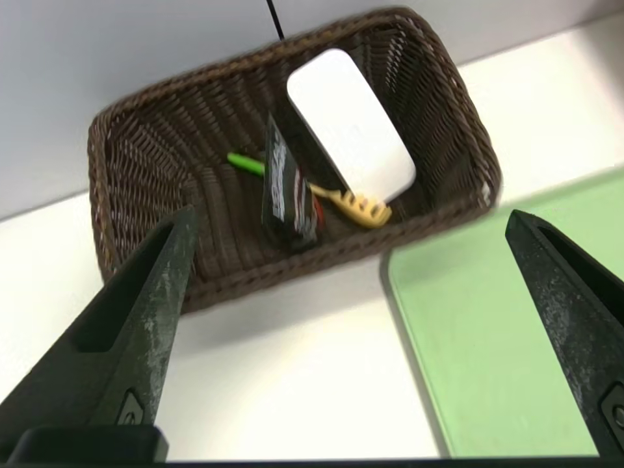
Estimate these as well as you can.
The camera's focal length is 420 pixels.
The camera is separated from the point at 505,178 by 0.387 m.
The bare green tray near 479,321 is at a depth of 0.344 m.
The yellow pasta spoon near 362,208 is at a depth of 0.365 m.
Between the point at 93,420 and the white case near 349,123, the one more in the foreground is the point at 93,420.
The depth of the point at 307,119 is 0.350 m.
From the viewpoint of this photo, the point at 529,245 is 0.110 m away.
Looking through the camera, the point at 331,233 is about 0.389 m away.
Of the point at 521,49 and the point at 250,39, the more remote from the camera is the point at 521,49.
